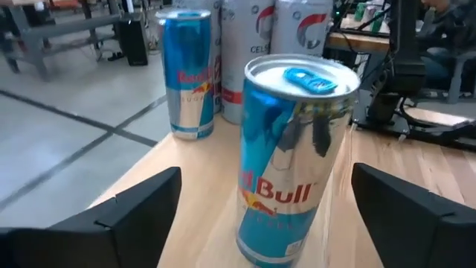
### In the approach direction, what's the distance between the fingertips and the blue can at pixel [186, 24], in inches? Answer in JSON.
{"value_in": 5.5}

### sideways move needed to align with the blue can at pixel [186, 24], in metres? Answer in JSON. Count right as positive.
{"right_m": -0.058}

